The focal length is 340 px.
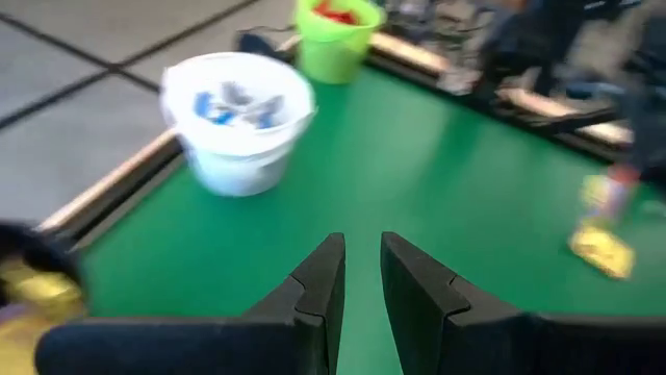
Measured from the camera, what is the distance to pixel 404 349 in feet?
0.270

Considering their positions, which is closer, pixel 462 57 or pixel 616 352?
pixel 616 352

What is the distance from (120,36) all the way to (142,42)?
134 mm

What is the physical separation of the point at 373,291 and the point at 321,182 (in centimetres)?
16.1

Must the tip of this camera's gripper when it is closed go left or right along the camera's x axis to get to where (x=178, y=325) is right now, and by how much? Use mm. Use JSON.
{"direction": "left", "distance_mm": 26}

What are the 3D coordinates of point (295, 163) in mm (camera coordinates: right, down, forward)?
(-56, -38, 469)

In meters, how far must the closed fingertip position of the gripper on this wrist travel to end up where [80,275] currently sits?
0.197

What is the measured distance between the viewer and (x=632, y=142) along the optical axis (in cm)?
31.0

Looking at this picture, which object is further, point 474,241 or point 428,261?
point 474,241

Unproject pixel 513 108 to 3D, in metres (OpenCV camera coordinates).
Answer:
(0.353, -0.161, 0.664)

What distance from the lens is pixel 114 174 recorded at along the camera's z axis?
381 mm

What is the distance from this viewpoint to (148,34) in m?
2.173

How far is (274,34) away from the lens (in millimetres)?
2498

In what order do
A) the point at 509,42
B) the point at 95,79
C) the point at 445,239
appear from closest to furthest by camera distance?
the point at 445,239 → the point at 509,42 → the point at 95,79

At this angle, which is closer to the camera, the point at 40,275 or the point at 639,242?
the point at 40,275

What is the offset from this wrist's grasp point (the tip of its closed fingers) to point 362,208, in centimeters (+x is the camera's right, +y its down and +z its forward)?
(2.5, 0.5, 33.0)

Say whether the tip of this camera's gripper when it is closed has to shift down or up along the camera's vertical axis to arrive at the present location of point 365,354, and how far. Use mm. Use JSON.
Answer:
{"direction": "down", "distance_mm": 138}

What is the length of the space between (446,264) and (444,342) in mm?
374

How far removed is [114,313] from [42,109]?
1.805 metres

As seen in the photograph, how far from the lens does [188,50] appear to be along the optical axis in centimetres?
215.1

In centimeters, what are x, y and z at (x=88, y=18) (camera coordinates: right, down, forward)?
(-159.5, -111.2, 215.7)

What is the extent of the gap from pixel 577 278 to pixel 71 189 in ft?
5.368

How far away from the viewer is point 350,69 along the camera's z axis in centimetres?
60.3

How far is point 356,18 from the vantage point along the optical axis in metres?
0.608

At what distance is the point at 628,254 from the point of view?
48.2 cm

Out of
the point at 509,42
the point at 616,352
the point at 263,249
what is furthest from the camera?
the point at 509,42

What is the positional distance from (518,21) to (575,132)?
0.263m
